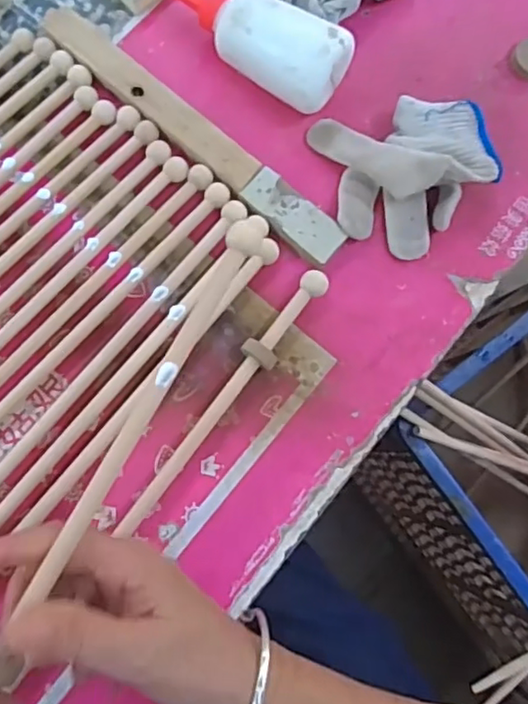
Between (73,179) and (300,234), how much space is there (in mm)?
176

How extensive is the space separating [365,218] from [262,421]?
0.168 m

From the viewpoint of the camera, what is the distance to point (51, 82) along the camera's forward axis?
44.0 cm

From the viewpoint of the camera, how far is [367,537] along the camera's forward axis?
1.067 m

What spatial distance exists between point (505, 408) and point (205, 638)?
93.0 centimetres

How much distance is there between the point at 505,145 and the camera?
48.4 cm

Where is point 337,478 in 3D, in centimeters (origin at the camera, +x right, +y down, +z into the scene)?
(4.8, 8.5, 42.3)

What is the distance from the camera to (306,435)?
428mm

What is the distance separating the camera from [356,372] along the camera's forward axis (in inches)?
17.24

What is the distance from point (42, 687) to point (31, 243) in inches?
11.56

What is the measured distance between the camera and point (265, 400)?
1.404ft

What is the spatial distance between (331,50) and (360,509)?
32.26 inches

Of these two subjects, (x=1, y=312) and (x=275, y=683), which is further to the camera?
(x=1, y=312)

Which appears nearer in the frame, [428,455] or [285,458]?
[285,458]

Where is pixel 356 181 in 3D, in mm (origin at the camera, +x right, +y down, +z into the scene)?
(70, -131, 457)

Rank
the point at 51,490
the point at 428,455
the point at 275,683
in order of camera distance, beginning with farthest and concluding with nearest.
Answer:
the point at 428,455 → the point at 51,490 → the point at 275,683

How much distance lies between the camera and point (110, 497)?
1.329 feet

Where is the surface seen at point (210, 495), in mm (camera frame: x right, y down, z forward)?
(-37, 96, 413)

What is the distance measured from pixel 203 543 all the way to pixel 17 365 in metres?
0.176

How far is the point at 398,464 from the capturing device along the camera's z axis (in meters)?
0.819

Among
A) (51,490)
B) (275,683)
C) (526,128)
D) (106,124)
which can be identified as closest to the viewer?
(275,683)

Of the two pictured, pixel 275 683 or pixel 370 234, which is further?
pixel 370 234

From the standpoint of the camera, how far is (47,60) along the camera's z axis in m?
0.439
